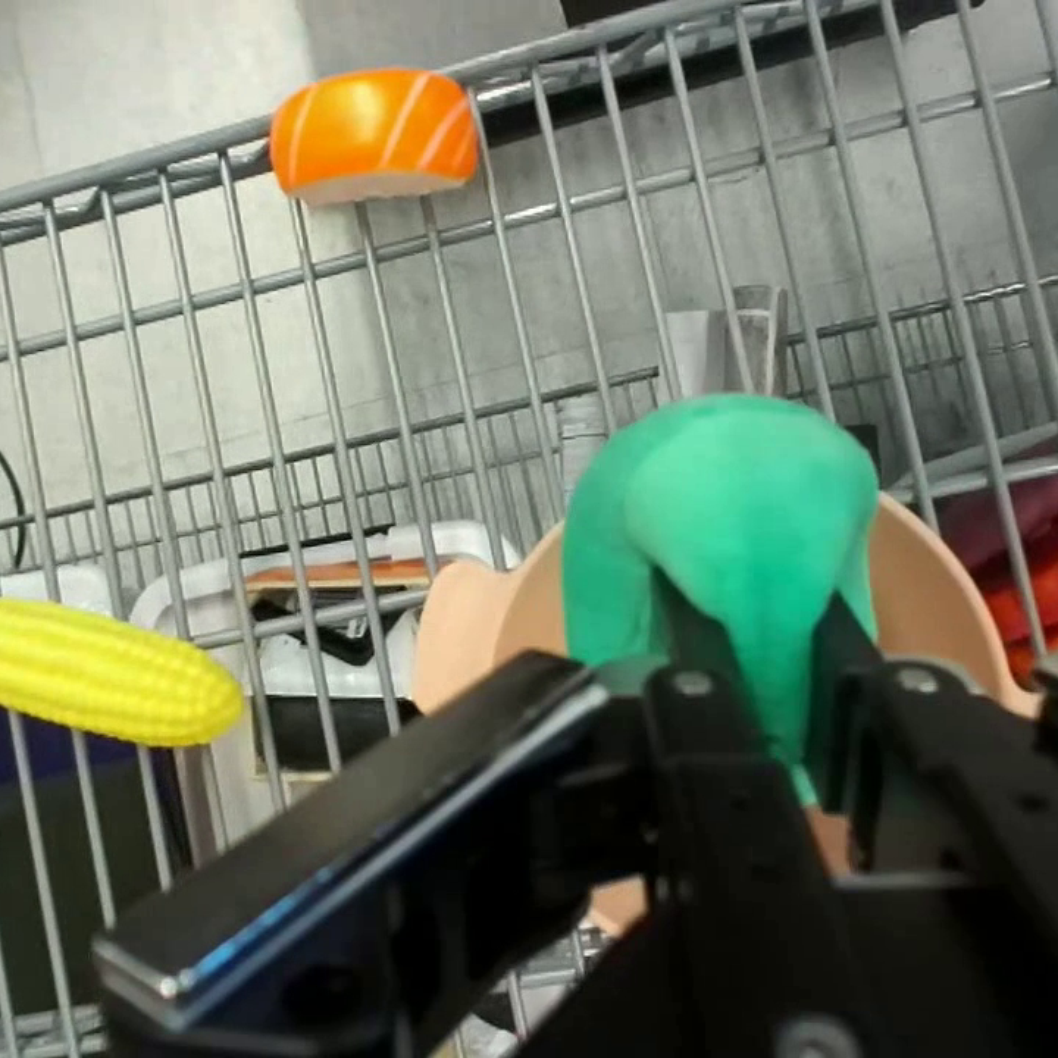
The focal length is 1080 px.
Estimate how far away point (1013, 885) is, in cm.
8.7
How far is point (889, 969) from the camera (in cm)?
8.6
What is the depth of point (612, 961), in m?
0.09
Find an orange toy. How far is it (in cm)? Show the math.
Location: (371, 134)
Endpoints: (269, 145), (473, 124)
Size in the image = √((473 - 269)² + (145 - 124)²) = 205 px
True size ≈ 5.7 cm
Depth = focal length · true size / size in the image = 1080 · 5.7 / 205 = 30.0 cm
